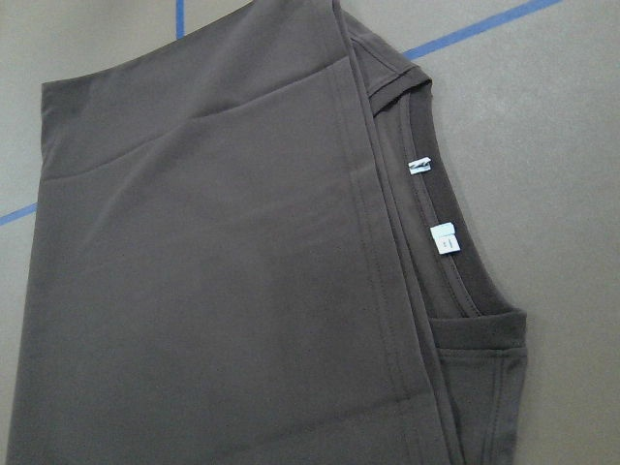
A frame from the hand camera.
<question>Checking: how far is the point at (x=16, y=25) from my camera right now?</question>
<answer>about 61.3 cm</answer>
<question>From where this photo was taken, how far away is the point at (x=89, y=293)?</question>
<answer>about 36.9 cm</answer>
<question>I'd like the distance from the camera to the point at (x=324, y=261).</question>
<answer>about 29.7 cm</answer>
<question>From the camera's viewpoint, is the point at (x=526, y=447) closer in than the point at (x=372, y=24)? (yes/no)</question>
<answer>yes</answer>
<question>what depth is the point at (x=28, y=263) at</question>
<answer>about 41.5 cm</answer>
<question>Find the distance between the point at (x=64, y=200) and the camera.</question>
<answer>about 42.5 cm</answer>
<question>need distance the point at (x=16, y=25) to the point at (x=324, y=261)</question>
<answer>about 60.3 cm</answer>
